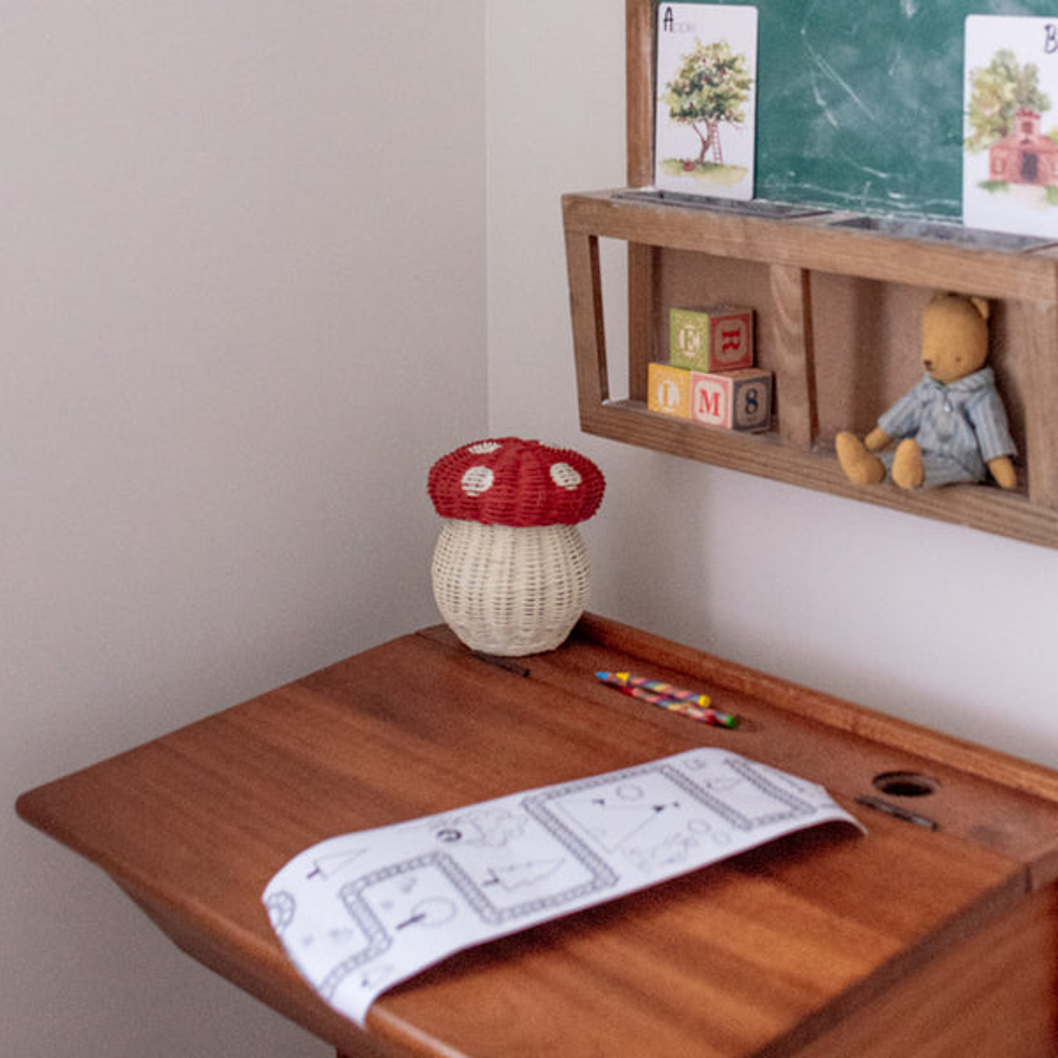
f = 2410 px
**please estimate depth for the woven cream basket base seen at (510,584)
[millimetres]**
around 1854 mm

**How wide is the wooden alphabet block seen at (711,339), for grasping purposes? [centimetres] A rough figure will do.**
around 5 cm

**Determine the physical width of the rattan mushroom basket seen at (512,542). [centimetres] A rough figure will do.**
around 11 cm

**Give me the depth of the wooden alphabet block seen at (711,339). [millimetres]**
around 1805 mm

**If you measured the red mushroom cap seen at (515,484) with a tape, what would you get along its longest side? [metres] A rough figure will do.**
around 0.14 m

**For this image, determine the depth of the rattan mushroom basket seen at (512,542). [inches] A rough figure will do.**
around 73 in

